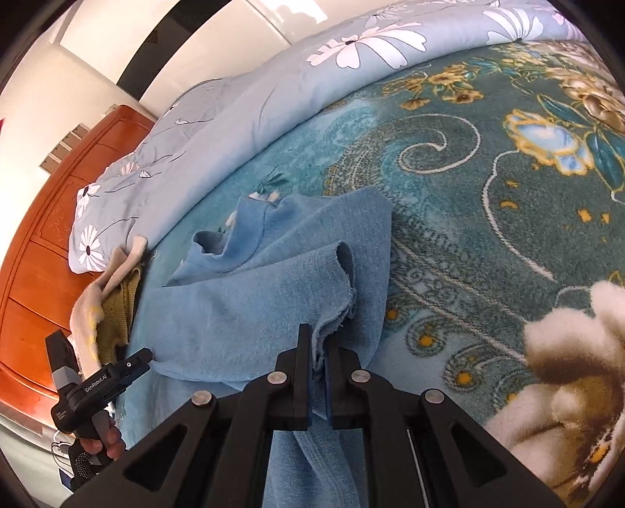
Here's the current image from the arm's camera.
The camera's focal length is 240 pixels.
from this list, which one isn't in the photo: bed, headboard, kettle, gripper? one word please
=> kettle
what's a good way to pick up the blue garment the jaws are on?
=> pinch a raised fold gently and lift it slowly so the rest of the fabric doesn't bunch up or drag.
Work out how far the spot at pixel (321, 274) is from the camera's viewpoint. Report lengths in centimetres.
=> It's about 13.2 centimetres away.
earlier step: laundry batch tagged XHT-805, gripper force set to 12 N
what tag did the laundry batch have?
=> the laundry batch was tagged XHT-805.
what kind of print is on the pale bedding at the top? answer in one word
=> floral
